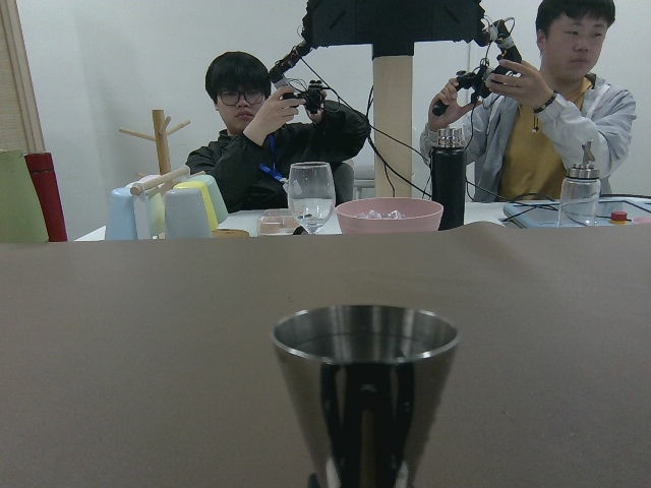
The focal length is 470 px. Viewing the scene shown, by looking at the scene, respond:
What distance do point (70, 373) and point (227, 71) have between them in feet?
4.01

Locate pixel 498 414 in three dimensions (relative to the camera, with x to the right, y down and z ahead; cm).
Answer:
(10.2, 9.9, 27.8)

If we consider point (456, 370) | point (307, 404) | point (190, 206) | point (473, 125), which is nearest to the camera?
point (307, 404)

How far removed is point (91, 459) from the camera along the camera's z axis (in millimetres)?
255

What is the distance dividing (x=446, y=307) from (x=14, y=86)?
183.8cm

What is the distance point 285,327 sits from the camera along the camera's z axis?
17.5 cm

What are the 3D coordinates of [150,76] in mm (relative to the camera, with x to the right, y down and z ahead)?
(-909, -878, 2440)

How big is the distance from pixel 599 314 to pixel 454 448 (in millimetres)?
224

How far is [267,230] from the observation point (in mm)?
998

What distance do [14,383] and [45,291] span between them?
0.651ft

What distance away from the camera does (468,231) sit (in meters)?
0.66

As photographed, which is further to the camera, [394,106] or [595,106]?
[595,106]

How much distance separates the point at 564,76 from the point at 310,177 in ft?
3.62

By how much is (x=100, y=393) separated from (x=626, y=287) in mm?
464

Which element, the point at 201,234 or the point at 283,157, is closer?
the point at 201,234

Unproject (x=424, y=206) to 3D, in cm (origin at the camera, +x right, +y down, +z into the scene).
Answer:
(19.1, -7.7, 91.9)

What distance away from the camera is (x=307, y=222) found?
74.6 cm

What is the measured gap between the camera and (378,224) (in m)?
0.79

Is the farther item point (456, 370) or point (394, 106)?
point (394, 106)

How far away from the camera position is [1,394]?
12.49 inches

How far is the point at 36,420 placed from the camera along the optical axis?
0.29 m

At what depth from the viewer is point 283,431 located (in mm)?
271

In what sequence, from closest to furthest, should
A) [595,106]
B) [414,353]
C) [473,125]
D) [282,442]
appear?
1. [414,353]
2. [282,442]
3. [595,106]
4. [473,125]
